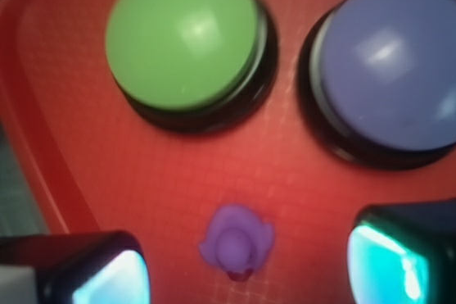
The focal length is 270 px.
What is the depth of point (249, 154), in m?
0.140
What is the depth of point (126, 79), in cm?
11.9
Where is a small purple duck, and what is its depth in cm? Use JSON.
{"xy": [236, 243], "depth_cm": 11.7}
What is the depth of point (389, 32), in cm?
10.4
